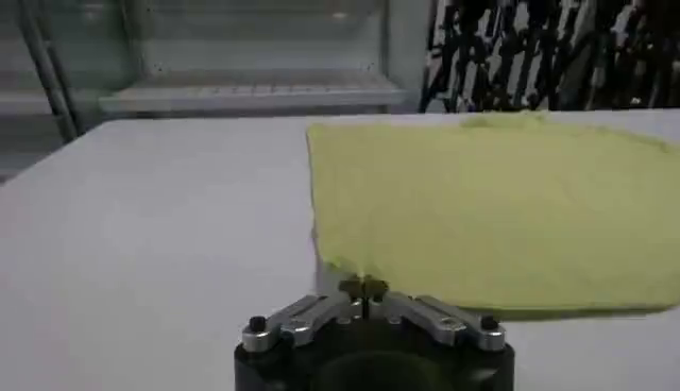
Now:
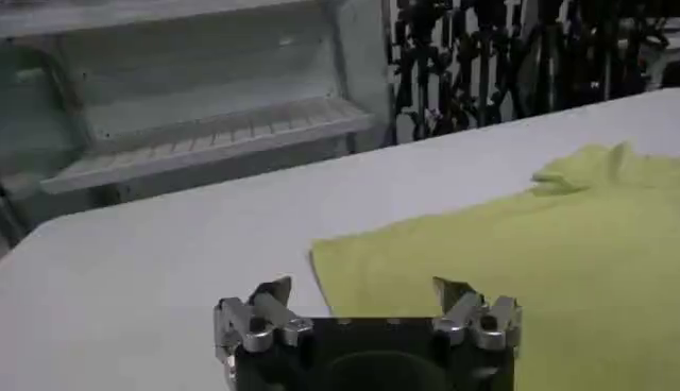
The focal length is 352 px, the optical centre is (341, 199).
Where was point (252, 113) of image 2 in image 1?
[293, 72]
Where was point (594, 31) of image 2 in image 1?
[650, 46]
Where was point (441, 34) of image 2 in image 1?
[487, 24]
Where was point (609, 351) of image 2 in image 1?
[531, 266]
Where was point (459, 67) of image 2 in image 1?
[500, 61]
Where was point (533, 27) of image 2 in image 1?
[586, 33]
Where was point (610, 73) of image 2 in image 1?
[657, 93]
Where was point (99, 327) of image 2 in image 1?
[147, 193]
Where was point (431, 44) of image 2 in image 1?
[476, 33]
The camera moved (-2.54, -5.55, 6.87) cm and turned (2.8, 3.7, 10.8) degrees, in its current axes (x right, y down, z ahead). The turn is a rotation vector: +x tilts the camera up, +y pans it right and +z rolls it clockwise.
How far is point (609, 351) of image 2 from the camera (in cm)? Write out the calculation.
In image 1: (531, 266)
Lens distortion: small
Without the rotation = (531, 266) rotated by (-2.8, -3.7, -10.8) degrees = (514, 247)
Disparity in y = 247 − 351 = -104 px
Pixels from centre = 247 − 199 = 48 px
Depth = (focal length × move down − pixels from centre × move ahead) / disparity = (352 × (-5.55) − 48 × 6.87) / (-104) = (-1953.6 − 329.76) / (-104) = -2283.36 / (-104) = 22.0 cm
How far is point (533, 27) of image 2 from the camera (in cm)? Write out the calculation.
In image 1: (586, 33)
Lens distortion: small
Without the rotation = (586, 33) rotated by (-2.8, -3.7, -10.8) degrees = (517, 21)
Disparity in x = 517 − 533 = -16 px
Pixels from centre = 517 − 341 = 176 px
Depth = (focal length × move right − pixels from centre × move ahead) / disparity = (352 × (-2.54) − 176 × 6.87) / (-16) = (-894.08 − 1209.12) / (-16) = -2103.2 / (-16) = 131.4 cm
